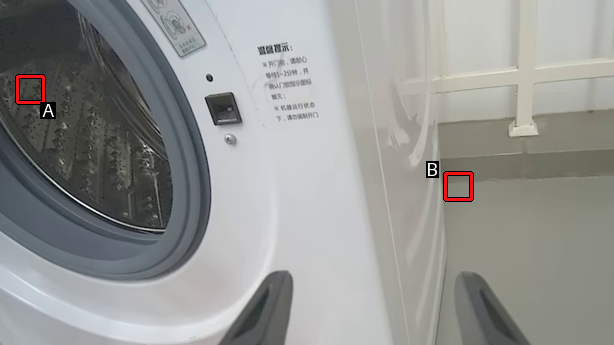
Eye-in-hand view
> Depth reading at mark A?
0.608 metres
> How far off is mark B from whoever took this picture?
0.994 metres
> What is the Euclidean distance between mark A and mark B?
0.853 metres
